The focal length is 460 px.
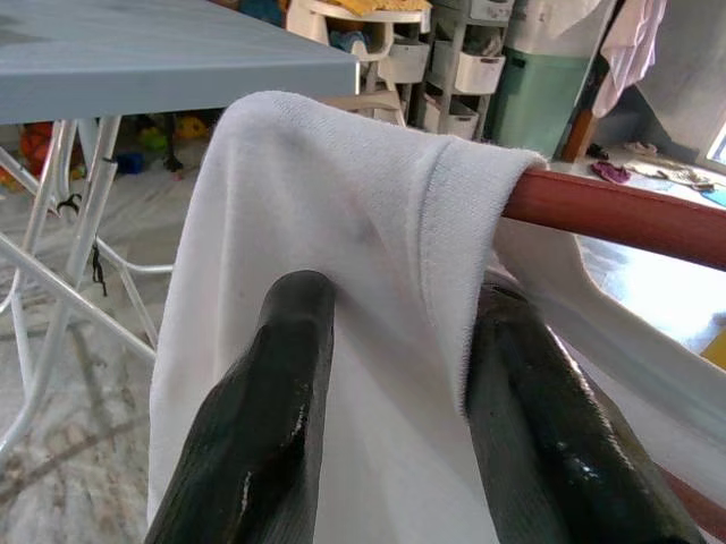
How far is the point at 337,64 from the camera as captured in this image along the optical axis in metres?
0.579

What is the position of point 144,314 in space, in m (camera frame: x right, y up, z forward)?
(-0.481, -0.096, 0.989)

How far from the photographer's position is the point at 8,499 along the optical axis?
79.3 centimetres

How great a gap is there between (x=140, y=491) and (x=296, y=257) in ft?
2.999

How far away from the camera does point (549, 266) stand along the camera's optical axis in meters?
0.085

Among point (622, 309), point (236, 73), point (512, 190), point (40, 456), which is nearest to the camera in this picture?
point (512, 190)

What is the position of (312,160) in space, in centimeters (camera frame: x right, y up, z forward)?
(-1.1, 2.2, 9.3)

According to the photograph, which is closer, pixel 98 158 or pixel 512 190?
pixel 512 190

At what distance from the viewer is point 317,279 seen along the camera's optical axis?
0.275 feet

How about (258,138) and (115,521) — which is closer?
(258,138)

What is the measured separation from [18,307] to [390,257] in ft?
3.766

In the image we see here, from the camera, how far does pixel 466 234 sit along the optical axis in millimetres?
67

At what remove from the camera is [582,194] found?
0.214 ft

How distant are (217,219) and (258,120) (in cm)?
2.8

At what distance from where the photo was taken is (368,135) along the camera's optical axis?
8.5cm

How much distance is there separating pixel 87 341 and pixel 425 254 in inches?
48.07

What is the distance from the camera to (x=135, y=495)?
816 millimetres

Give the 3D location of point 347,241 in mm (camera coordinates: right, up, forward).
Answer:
(-4, 6, 94)

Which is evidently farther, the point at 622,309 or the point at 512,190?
the point at 622,309

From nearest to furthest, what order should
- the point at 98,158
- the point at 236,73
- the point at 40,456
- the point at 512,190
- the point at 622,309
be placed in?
the point at 512,190 < the point at 622,309 < the point at 236,73 < the point at 98,158 < the point at 40,456

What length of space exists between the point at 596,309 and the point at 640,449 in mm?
33

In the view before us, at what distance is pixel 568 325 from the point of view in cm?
8.9

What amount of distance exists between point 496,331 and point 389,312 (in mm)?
31
